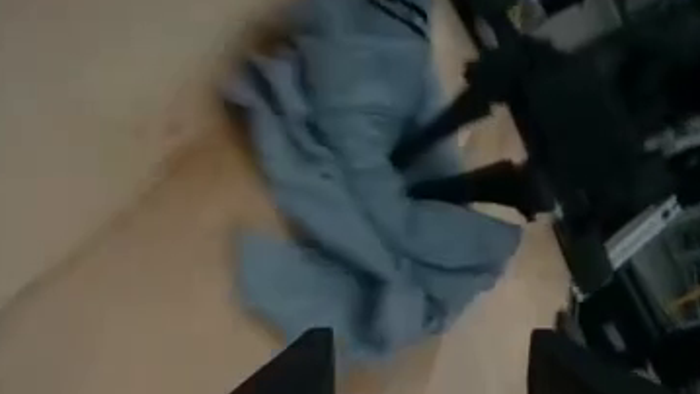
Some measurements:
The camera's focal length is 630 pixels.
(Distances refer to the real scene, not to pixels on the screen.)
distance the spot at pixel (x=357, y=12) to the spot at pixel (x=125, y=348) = 20.6cm
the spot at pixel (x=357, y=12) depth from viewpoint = 33.7cm
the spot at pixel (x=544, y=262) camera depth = 56.7cm
